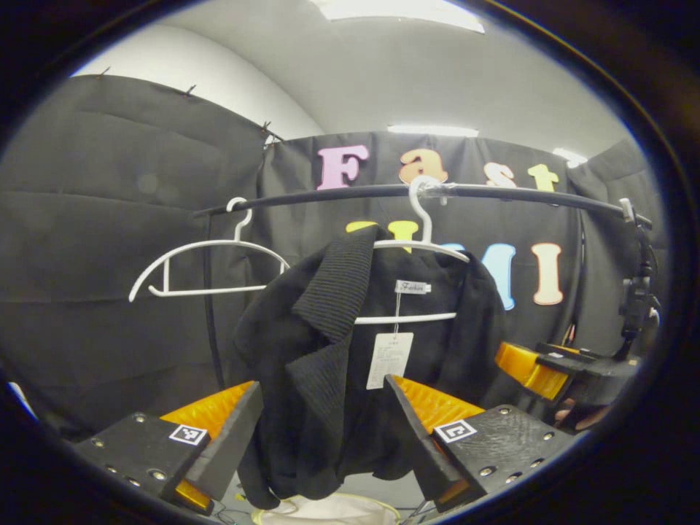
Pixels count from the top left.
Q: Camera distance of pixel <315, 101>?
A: 2219 millimeters.
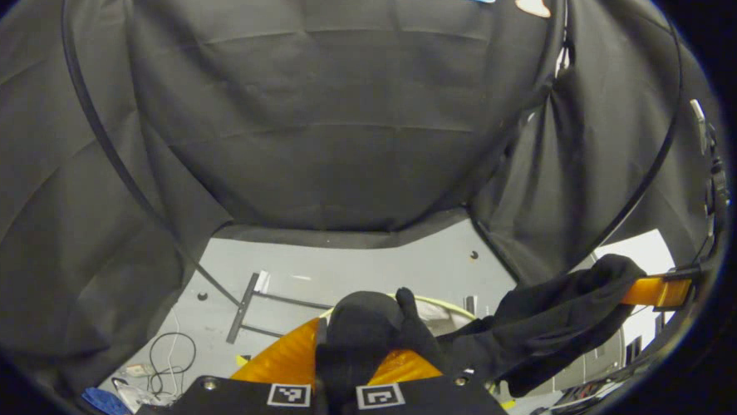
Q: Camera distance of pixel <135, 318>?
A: 634 millimeters.
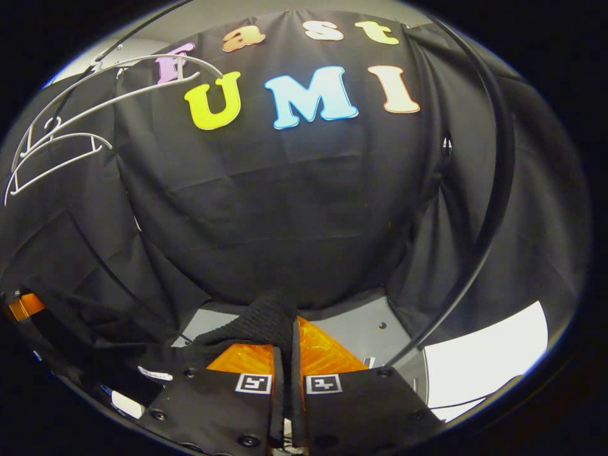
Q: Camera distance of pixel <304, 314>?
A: 1034 millimeters.
